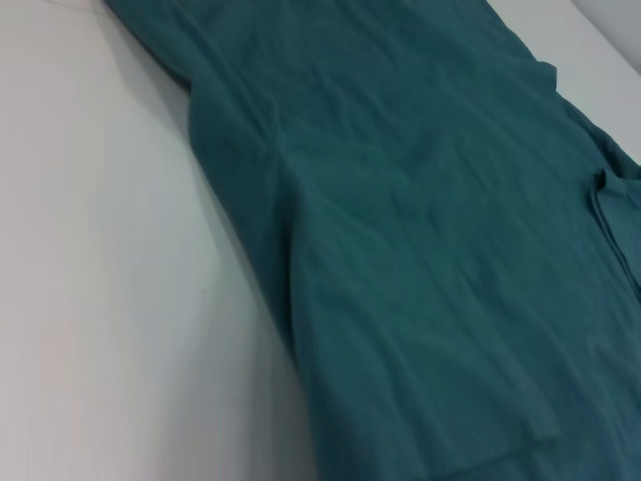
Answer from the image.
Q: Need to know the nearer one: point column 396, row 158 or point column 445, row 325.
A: Point column 445, row 325, by the look of it.
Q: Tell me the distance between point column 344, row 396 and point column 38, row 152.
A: That's roughly 15.5 cm.
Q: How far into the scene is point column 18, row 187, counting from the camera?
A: That's 23.2 cm.
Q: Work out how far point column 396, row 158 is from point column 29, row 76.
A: Straight line: 21.0 cm.
